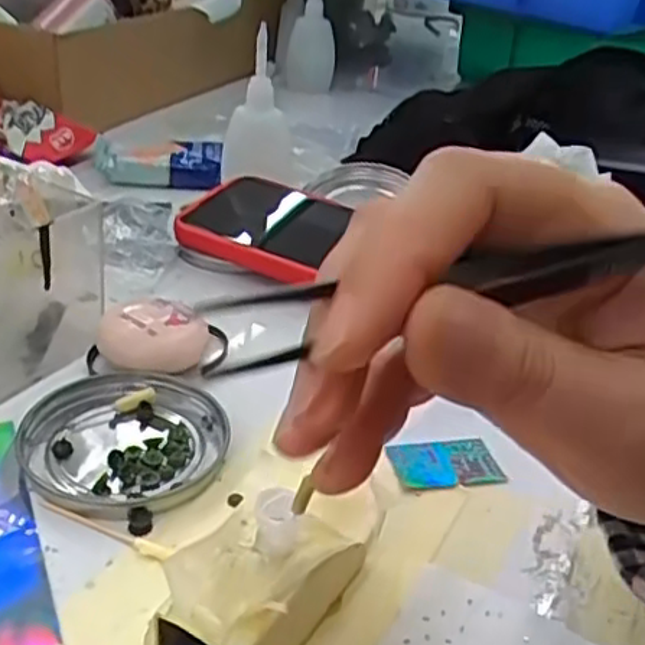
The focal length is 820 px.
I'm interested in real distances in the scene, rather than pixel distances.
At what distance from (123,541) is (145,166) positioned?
1.020ft

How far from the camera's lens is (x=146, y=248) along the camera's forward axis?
1.509 feet

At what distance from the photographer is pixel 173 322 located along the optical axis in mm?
367

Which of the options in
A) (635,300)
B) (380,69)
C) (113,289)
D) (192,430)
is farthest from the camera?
(380,69)

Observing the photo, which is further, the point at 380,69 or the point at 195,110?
the point at 380,69

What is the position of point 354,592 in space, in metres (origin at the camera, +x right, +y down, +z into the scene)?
(0.011, 0.091, 0.274)

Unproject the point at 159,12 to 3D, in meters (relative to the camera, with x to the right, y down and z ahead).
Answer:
(-0.130, -0.246, 0.659)

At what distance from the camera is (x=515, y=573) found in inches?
11.35

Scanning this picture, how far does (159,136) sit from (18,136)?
0.438 ft

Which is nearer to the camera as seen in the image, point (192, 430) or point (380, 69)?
point (192, 430)

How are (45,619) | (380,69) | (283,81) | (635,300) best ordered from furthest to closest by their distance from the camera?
(380,69) > (283,81) > (45,619) > (635,300)

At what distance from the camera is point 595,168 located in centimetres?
52.7

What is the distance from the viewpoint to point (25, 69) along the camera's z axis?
1.872 ft

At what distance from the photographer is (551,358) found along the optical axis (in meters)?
0.153

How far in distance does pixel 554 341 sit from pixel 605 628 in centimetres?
16.4

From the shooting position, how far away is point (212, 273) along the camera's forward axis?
0.456 meters

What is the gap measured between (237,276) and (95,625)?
0.227 meters

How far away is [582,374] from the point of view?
0.156m

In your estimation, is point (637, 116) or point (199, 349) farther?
point (637, 116)

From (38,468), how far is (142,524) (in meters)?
0.055

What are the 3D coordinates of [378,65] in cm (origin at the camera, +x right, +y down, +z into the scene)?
(7.2, -32.8, 105.6)

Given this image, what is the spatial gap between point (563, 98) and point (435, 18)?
517 mm

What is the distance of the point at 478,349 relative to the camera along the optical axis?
0.147 metres
